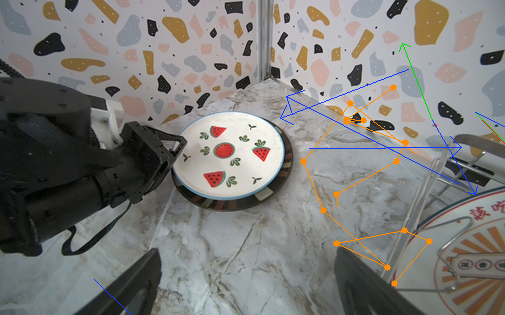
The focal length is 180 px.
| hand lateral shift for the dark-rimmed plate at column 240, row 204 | left by 1.0 cm |
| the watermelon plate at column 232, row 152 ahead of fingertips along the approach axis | 24.3 cm |
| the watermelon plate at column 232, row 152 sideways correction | left by 2.7 cm |
